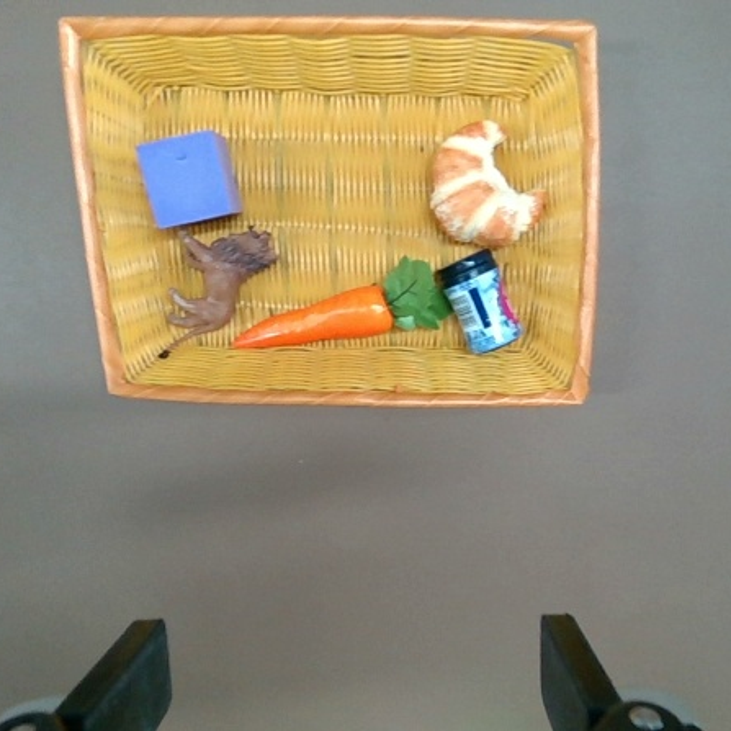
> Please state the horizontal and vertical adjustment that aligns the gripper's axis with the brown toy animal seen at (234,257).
The in-plane displacement from the gripper axis to the brown toy animal seen at (234,257) amounts to 123 mm left and 131 mm up.
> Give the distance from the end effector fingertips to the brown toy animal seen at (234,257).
It measures 422 mm.
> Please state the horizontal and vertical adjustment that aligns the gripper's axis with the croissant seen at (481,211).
The in-plane displacement from the gripper axis to the croissant seen at (481,211) amounts to 79 mm right and 164 mm up.
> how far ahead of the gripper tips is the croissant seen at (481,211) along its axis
356 mm from the fingertips.
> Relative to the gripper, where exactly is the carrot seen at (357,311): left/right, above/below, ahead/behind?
21 mm left, 86 mm up and 379 mm forward in the gripper frame.
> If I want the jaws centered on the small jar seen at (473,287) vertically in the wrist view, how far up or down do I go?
Looks like 106 mm up.
